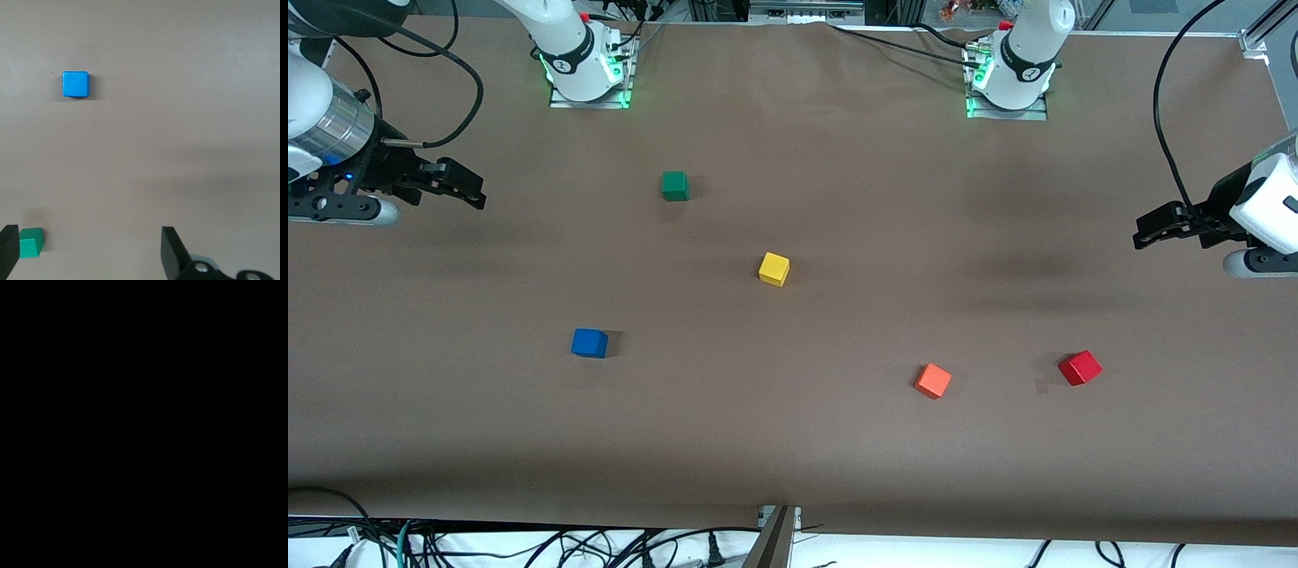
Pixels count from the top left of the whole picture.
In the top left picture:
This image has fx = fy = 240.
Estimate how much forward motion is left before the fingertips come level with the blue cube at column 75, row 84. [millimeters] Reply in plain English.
In the pointing direction, the distance still to close between the jaws and the blue cube at column 75, row 84 is 335 millimeters.
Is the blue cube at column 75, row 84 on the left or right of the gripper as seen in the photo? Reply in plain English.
To line up with the blue cube at column 75, row 84, the gripper must shift left.
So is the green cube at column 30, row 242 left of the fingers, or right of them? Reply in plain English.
The lateral correction needed for the green cube at column 30, row 242 is to the left.
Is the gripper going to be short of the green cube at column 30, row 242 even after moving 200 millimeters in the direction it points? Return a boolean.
true
